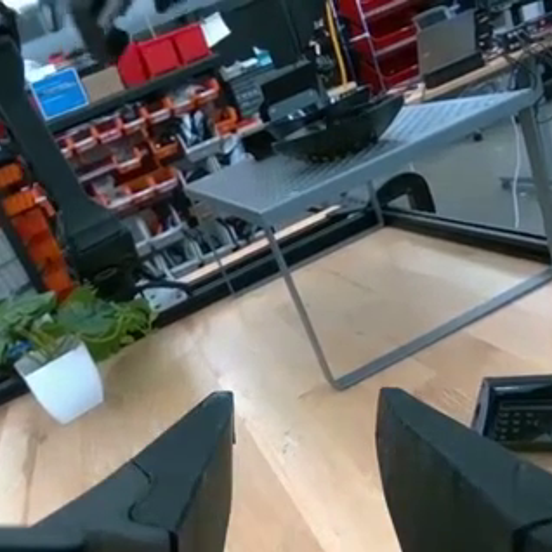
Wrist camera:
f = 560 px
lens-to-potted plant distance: 55 cm.
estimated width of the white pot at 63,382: 6 cm.
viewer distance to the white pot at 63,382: 56 cm.
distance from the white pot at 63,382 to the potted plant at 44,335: 5 cm.
